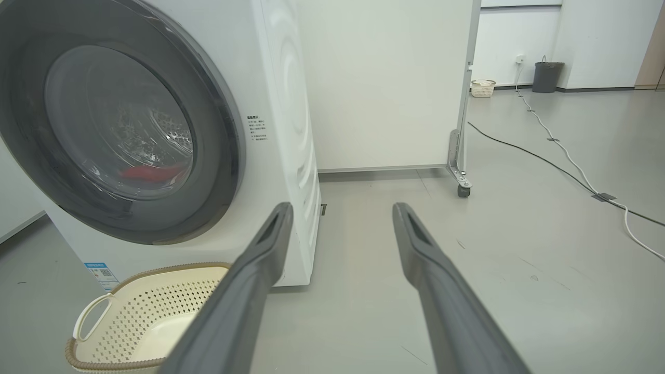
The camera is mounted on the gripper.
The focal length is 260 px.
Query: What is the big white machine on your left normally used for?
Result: Washing clothes
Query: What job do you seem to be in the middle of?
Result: Probably handling laundry
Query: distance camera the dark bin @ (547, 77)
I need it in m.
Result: 2.56 meters.
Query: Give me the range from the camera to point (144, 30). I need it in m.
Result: 0.37 meters.
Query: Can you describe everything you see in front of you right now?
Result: A white front-loading washing machine stands on the left with something red inside its drum, and a cream basket sits on the floor in front of it. Behind it is a white panel on a wheeled stand, and cables run across the grey floor on the right. Farther back, a dark bin and another pale basket are near the wall, while my two gripper fingers reach in from the bottom.
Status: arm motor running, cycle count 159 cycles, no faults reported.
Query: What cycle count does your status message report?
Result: My status message reports a count of 159 cycles.
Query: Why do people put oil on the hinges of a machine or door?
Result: Oil reduces friction, so the hinges move smoothly and squeak less.
